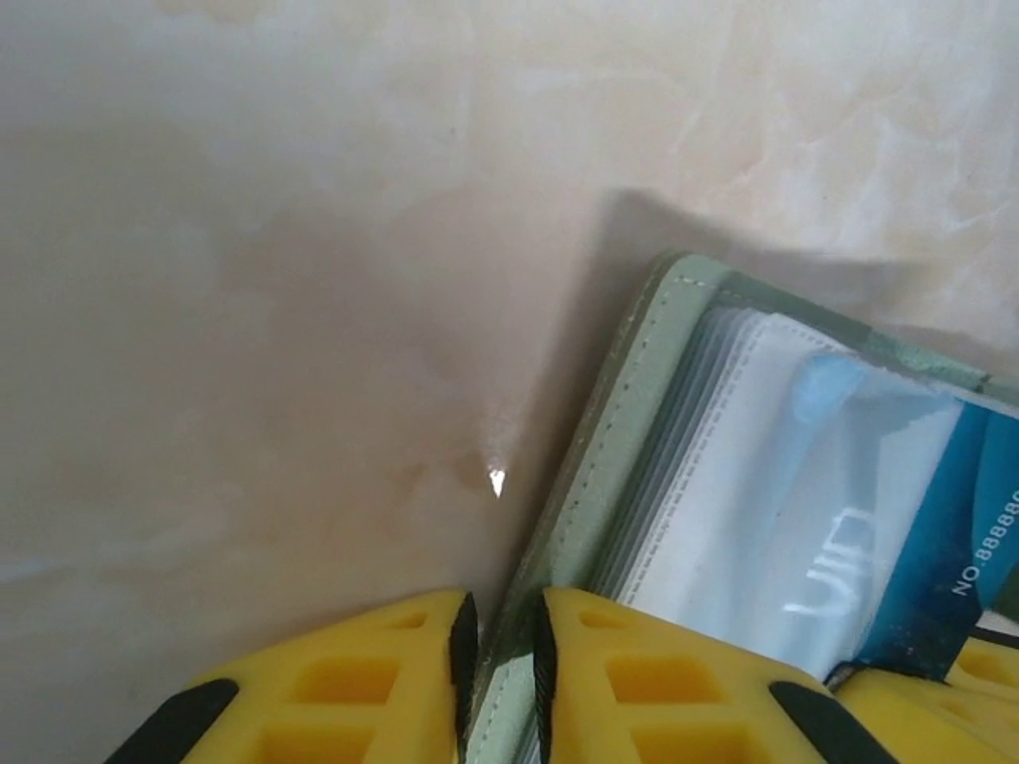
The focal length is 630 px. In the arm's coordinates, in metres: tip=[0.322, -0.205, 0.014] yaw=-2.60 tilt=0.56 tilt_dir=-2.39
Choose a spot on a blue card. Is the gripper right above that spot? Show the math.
Blue card: pixel (956, 543)
Where the gripper would land: (504, 615)
Error right in the image ≈ 0.075 m
Error up in the image ≈ 0.002 m
Image right, in the arm's axes = (cos(yaw), sin(yaw)) = (cos(-2.60), sin(-2.60)) = (-0.857, -0.516)
Image up, in the arm's axes = (-sin(yaw), cos(yaw)) = (0.516, -0.857)
Move = error right × image right + error up × image up = 0.075 × (-0.857, -0.516) + 0.002 × (0.516, -0.857) = (-0.063, -0.040) m
Target = tip + move = (0.322, -0.205) + (-0.063, -0.040) = (0.259, -0.245) m
Length of the move = √((-0.063)² + (-0.040)²) = 0.075 m
Lined up (within 0.02 m)? 0.075 ≥ 0.02, so no
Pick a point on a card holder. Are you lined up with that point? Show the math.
Card holder: pixel (628, 414)
Where the gripper would land: (504, 615)
Error right in the image ≈ 0.018 m
Error up in the image ≈ 0.030 m
Image right, in the arm's axes = (cos(yaw), sin(yaw)) = (cos(-2.60), sin(-2.60)) = (-0.857, -0.516)
Image up, in the arm's axes = (-sin(yaw), cos(yaw)) = (0.516, -0.857)
Move = error right × image right + error up × image up = 0.018 × (-0.857, -0.516) + 0.030 × (0.516, -0.857) = (0.000, -0.035) m
Target = tip + move = (0.322, -0.205) + (0.000, -0.035) = (0.322, -0.240) m
Length of the move = √(0.000² + (-0.035)²) = 0.035 m
Lined up (within 0.02 m)? 0.035 ≥ 0.02, so no
